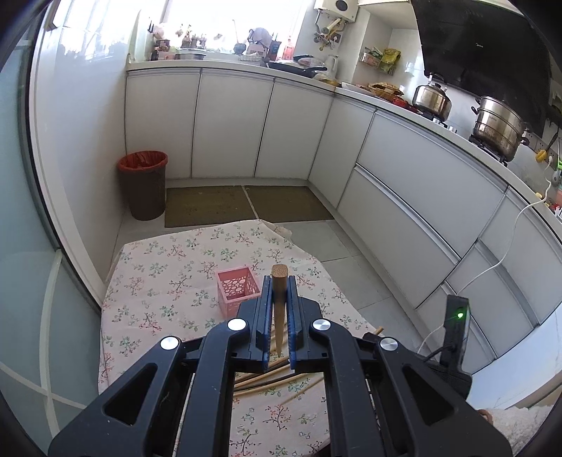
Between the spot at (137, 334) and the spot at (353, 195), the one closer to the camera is the spot at (137, 334).
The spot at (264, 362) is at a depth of 2.6 in.
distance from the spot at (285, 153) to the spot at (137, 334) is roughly 49.4 in
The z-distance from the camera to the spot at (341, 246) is 45.6 in.
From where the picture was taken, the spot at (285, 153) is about 52.1 in away.
